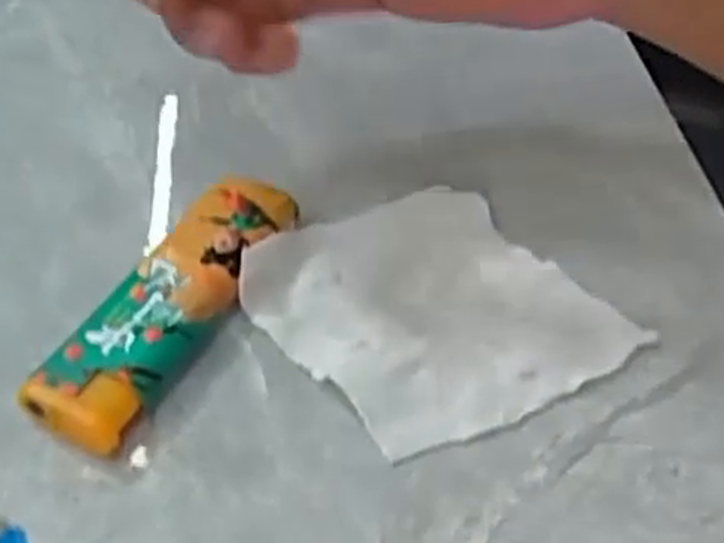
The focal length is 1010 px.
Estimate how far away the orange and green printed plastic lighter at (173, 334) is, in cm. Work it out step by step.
Edges: (268, 184), (58, 436)
True span ≈ 7.2 cm
Span in the image = √((268 - 58)² + (436 - 184)²) = 328 px
Distance = focal length · true span / span in the image = 1010 · 7.2 / 328 = 22.2 cm
